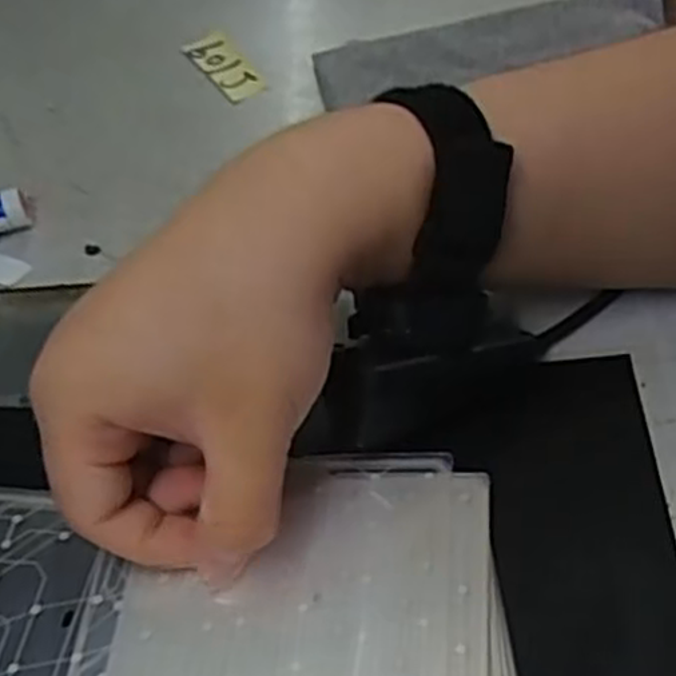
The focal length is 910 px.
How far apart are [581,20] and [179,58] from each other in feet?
0.67

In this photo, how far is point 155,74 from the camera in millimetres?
493

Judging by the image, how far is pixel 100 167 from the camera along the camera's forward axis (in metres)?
0.44

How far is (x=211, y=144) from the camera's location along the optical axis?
446mm

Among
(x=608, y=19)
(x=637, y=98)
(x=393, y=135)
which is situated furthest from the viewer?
(x=608, y=19)

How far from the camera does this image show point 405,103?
0.926 feet

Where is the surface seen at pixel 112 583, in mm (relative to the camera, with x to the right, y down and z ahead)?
(-69, 77, 284)

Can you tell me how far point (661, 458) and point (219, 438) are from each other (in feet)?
0.50

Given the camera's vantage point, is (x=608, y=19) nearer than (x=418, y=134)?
No

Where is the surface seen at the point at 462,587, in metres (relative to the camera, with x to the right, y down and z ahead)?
(0.038, 0.076, 0.267)

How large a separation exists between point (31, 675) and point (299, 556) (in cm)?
8.6

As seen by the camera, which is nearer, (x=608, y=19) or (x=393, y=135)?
(x=393, y=135)

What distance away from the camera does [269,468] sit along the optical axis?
25.8 centimetres

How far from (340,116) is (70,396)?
112mm

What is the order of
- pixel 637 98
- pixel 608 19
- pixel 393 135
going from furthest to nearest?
pixel 608 19, pixel 637 98, pixel 393 135

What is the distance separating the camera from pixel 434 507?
28.7cm

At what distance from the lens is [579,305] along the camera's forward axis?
1.133 ft

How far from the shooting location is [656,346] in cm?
33.3

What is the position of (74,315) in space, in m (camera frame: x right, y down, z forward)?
(-0.071, -0.005, 0.261)

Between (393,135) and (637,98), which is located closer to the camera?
(393,135)

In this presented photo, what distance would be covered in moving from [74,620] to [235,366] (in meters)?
0.10

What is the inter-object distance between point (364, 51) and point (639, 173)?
0.20 meters

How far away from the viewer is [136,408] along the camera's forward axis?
0.25 meters
